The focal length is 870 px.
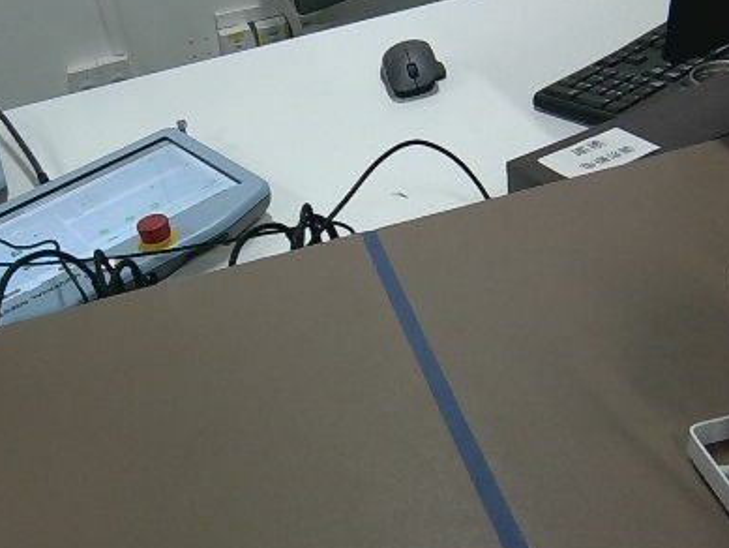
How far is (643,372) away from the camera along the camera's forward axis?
17.57 inches

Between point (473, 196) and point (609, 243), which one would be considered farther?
point (473, 196)

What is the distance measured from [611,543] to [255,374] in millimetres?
207

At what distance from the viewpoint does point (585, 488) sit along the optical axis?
392 mm

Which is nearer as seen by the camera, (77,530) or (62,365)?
(77,530)

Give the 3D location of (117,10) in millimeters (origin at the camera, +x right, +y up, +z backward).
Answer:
(-666, 710, -2298)

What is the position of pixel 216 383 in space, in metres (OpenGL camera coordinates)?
(-0.083, -0.062, -0.481)

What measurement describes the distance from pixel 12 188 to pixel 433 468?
72.1cm

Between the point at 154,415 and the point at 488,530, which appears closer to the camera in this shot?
the point at 488,530

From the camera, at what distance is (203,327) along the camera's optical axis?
52.5 cm

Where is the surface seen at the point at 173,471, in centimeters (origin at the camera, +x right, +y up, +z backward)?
(-9.7, -10.0, -43.1)

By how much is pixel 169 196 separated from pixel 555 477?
0.531 metres

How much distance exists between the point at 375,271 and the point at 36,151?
0.651 m

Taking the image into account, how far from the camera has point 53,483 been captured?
0.435 metres

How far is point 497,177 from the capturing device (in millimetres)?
827

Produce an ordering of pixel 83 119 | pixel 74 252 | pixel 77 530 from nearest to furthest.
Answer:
pixel 77 530, pixel 74 252, pixel 83 119

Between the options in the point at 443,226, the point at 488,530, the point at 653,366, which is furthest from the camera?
the point at 443,226

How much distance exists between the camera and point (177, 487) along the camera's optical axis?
16.61 inches

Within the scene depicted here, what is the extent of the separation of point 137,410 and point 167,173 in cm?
43.5

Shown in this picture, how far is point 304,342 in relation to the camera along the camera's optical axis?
1.642 feet

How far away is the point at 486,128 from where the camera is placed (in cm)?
90.5

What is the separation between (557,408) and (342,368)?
0.116 m

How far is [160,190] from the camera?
836 mm
